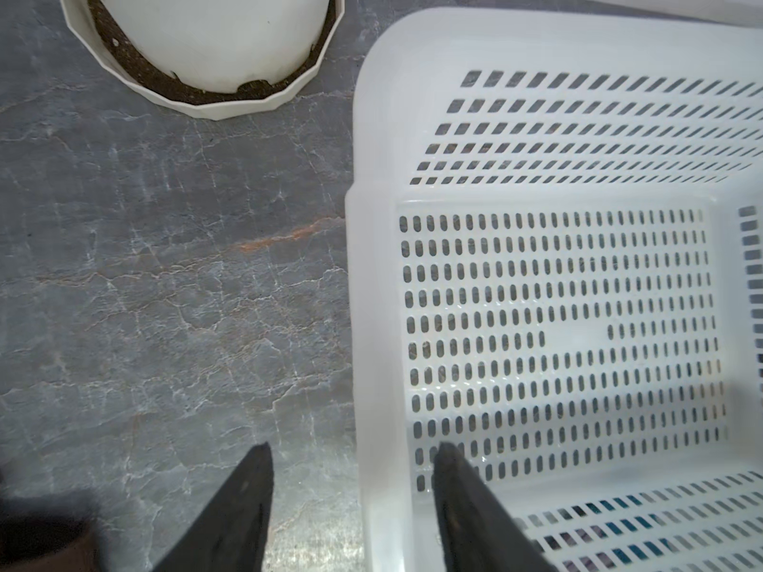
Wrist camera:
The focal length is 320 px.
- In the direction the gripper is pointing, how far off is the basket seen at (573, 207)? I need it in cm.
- 16.0 cm
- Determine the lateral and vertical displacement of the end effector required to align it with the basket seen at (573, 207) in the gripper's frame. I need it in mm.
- 159 mm to the right, then 30 mm up
